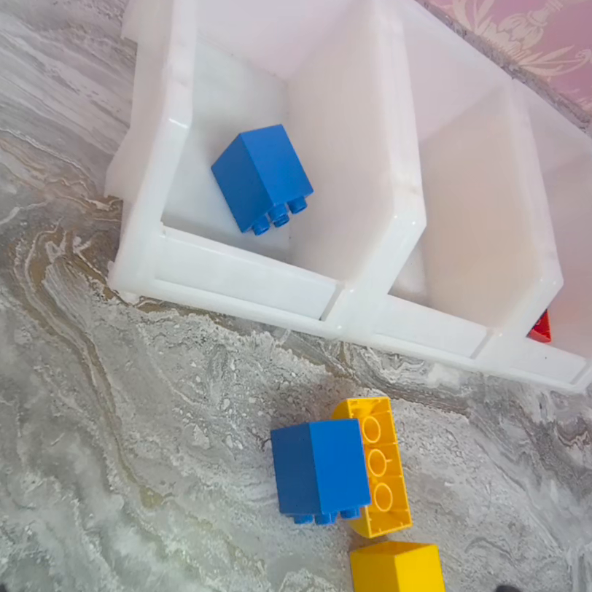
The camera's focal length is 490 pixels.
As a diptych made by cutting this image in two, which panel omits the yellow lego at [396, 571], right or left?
Left

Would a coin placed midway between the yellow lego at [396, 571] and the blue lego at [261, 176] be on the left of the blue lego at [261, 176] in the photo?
No

